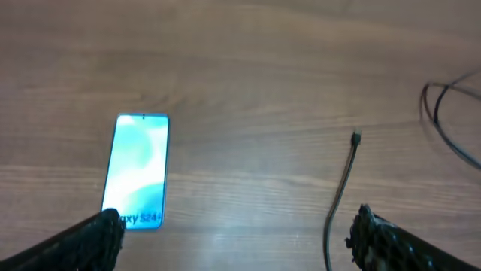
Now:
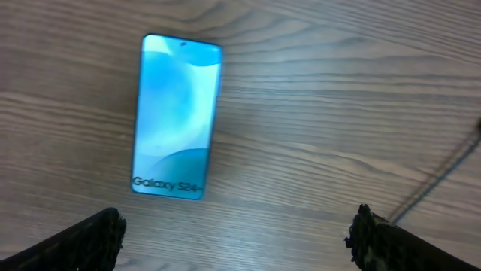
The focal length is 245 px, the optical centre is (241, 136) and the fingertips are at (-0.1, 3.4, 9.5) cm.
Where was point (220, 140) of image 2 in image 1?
[173, 178]
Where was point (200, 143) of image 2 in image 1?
[157, 179]
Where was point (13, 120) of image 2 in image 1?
[6, 186]
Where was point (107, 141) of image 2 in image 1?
[81, 191]
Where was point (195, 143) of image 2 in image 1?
[153, 180]
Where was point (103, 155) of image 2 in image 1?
[76, 204]
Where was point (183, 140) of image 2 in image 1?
[143, 179]
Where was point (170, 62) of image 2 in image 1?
[135, 130]
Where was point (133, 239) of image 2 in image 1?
out of view
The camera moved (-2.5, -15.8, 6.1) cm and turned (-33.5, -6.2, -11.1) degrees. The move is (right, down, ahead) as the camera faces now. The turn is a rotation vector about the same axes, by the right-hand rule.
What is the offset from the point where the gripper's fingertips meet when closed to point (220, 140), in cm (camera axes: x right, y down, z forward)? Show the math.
Same point in image 1: (173, 178)
Lens distortion: small
With the camera's turn undone = (173, 178) rotated by (33.5, 6.2, 11.1) degrees = (204, 17)
Disparity in y = 17 - 140 = -123 px
Pixels from centre = 17 - 136 = -119 px
Depth = (focal length · move down - pixels from centre · move ahead) / disparity = (245 · (-15.8) - (-119) · 6.1) / (-123) = (-3871 - (-725.9)) / (-123) = -3145.1 / (-123) = 25.6 cm
Right of the camera = (x - centre x) · depth / focal length = (220 - 241) · 25.6 / 245 = -2.2 cm
Down from the camera = (y - centre y) · depth / focal length = (140 - 136) · 25.6 / 245 = 0.4 cm
Offset = (right, down, depth) - fingertips = (-2.2, 0.4, 25.6) - (-0.1, 3.4, 9.5) = (-2.1, -3.0, 16.1) cm
Would the fingertips close on that exact spot? no
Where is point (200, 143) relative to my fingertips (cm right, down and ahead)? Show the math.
Same point in image 1: (157, 179)
Lens distortion: small
With the camera's turn undone = (157, 179) rotated by (33.5, 6.2, 11.1) degrees = (188, 15)
Disparity in y = 15 - 143 = -128 px
Pixels from centre = 15 - 136 = -121 px
Depth = (focal length · move down - pixels from centre · move ahead) / disparity = (245 · (-15.8) - (-121) · 6.1) / (-128) = (-3871 - (-738.1)) / (-128) = -3132.9 / (-128) = 24.5 cm
Right of the camera = (x - centre x) · depth / focal length = (200 - 241) · 24.5 / 245 = -4.1 cm
Down from the camera = (y - centre y) · depth / focal length = (143 - 136) · 24.5 / 245 = 0.7 cm
Offset = (right, down, depth) - fingertips = (-4.1, 0.7, 24.5) - (-0.1, 3.4, 9.5) = (-4.0, -2.7, 15.0) cm
Would the fingertips close on that exact spot? no
